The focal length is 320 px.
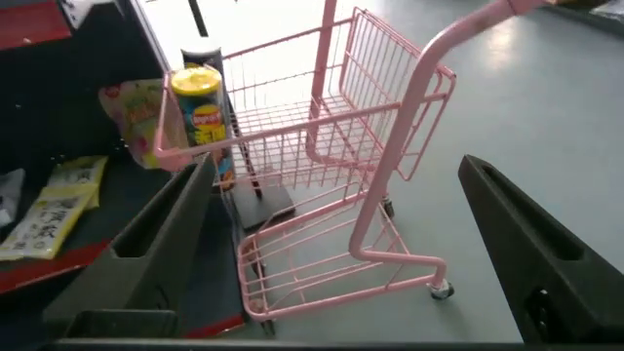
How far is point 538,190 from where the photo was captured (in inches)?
51.47

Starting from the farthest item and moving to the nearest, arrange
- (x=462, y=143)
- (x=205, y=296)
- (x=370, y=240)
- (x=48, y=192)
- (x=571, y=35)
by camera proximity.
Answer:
(x=571, y=35)
(x=462, y=143)
(x=370, y=240)
(x=205, y=296)
(x=48, y=192)

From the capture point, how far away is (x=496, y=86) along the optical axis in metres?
1.83

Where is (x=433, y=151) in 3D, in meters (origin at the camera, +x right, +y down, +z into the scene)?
(0.570, -0.122, 1.487)

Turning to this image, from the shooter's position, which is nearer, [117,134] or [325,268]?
[117,134]

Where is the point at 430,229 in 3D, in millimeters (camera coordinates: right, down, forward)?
(450, 194, 1203)

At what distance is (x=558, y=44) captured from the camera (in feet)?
6.93

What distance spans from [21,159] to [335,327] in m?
0.95

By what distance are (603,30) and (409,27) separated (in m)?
1.28

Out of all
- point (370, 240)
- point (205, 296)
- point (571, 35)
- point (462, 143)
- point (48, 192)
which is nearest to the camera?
point (48, 192)

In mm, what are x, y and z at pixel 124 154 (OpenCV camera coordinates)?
(-483, -61, 827)

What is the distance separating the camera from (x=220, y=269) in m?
1.00

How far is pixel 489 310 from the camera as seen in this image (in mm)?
985

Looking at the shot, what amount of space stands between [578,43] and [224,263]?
8.469 ft

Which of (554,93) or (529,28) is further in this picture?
(529,28)

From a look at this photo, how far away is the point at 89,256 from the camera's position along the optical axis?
64.7 cm

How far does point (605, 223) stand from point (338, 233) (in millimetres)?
1002

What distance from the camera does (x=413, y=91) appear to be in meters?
0.44

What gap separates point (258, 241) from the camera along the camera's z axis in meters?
1.19

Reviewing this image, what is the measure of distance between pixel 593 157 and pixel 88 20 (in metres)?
1.89

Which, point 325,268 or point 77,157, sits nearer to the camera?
point 77,157

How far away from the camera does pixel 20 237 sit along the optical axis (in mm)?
640

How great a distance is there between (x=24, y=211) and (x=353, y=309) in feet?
2.96
